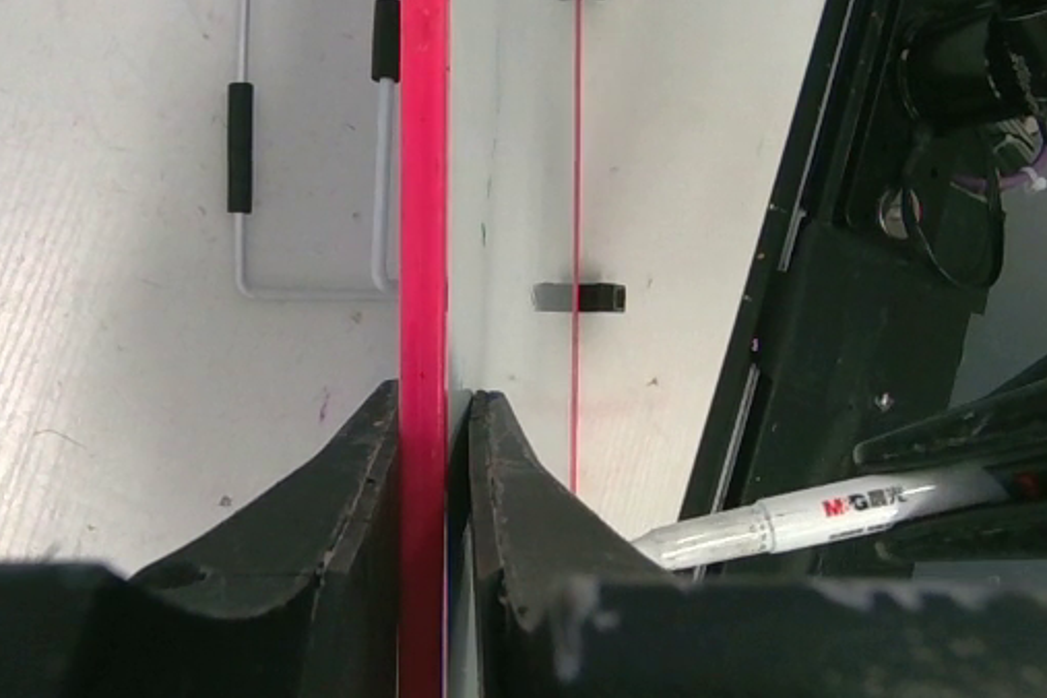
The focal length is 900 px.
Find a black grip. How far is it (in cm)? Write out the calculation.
Position in the image: (236, 87)
Edges: (240, 83), (240, 213)
Apparent span = 213 - 83 = 130 px
Real span ≈ 5.3 cm
Depth = focal length · real span / apparent span = 900 · 5.3 / 130 = 36.7 cm
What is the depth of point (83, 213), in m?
0.347
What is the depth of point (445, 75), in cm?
11.3
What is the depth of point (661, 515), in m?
0.453
